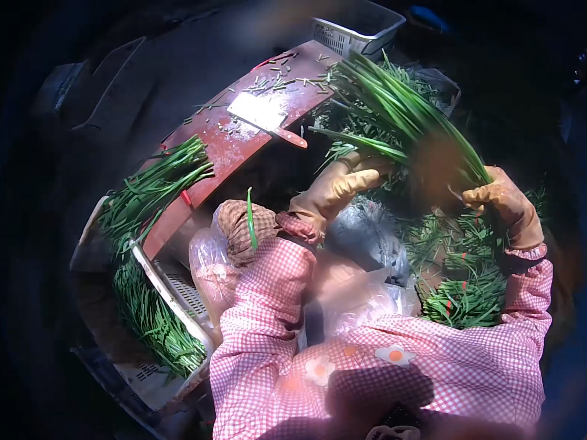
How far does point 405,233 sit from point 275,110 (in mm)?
675

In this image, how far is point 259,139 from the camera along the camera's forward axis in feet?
1.967

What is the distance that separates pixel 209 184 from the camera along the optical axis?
58.5cm

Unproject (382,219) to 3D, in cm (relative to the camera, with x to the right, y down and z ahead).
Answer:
(32.4, 0.0, 78.3)

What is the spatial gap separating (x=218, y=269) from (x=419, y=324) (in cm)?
38.6

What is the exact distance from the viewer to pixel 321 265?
0.449m

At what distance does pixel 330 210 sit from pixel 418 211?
0.696 metres

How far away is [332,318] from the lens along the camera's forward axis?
13.68 inches

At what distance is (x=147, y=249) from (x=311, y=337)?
0.522 m

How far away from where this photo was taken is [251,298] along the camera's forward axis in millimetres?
301

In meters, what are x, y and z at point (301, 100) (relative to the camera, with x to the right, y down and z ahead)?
(0.013, -0.359, 0.611)

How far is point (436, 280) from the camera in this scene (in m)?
0.808

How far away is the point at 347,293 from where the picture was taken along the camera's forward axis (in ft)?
1.256

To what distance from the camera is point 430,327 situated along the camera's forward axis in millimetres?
256

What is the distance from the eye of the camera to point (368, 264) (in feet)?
2.081

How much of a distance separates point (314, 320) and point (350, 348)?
117 millimetres

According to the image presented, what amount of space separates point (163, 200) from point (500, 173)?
0.751 metres

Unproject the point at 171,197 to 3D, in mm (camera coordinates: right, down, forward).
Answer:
(-345, -61, 568)
